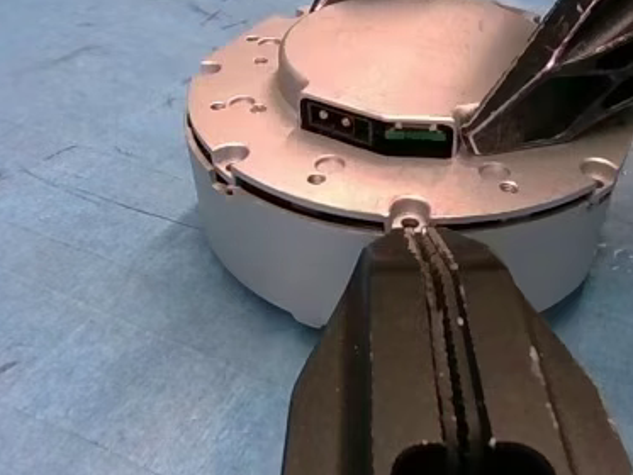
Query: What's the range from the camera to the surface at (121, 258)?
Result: roughly 14 cm
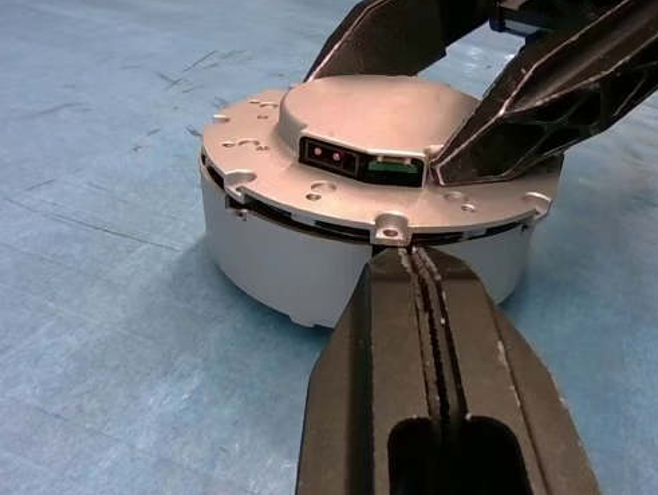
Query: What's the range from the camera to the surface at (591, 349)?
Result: roughly 13 cm
